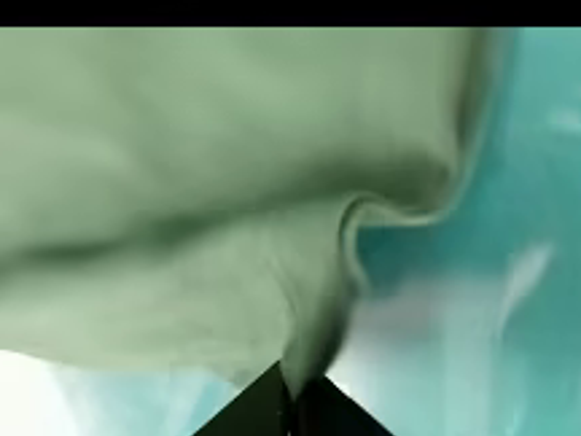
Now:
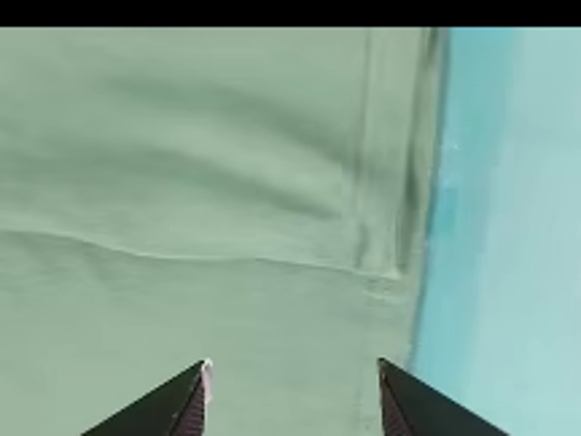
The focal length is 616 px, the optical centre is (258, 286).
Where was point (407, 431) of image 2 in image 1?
on the gripper
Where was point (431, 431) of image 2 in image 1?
on the gripper
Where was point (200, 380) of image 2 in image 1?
on the gripper
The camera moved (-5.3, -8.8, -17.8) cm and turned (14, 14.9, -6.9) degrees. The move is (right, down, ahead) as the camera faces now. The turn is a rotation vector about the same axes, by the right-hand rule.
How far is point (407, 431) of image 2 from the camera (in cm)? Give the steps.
In image 1: it moves with the camera, so can't triangulate
Estimated depth ≈ 15.0 cm
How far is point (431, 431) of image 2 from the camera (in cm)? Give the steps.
In image 1: it moves with the camera, so can't triangulate
Estimated depth ≈ 13.5 cm
